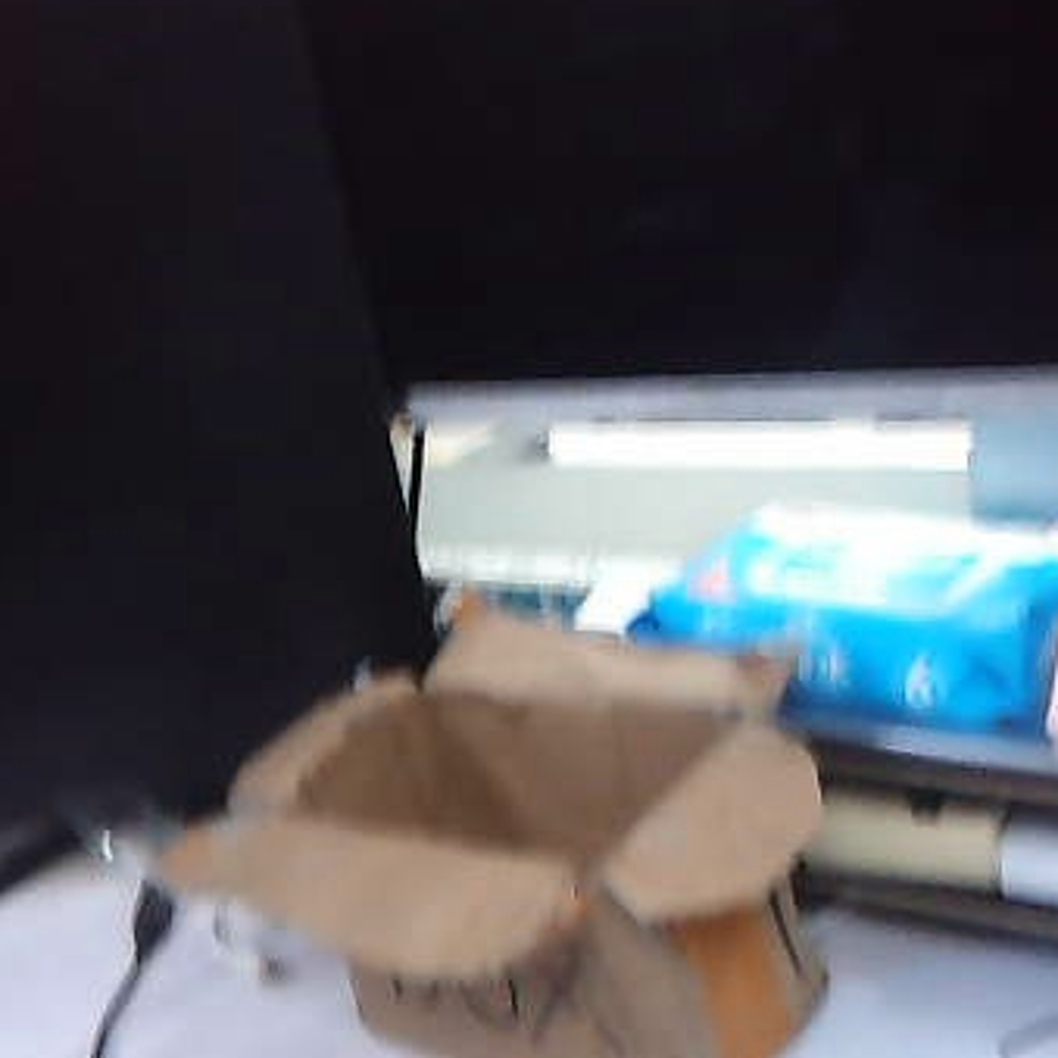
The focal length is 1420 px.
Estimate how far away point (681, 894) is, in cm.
50.5
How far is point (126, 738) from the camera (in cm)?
81.5
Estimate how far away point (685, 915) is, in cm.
54.2
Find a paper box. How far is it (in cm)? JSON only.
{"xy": [479, 878], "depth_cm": 54.1}
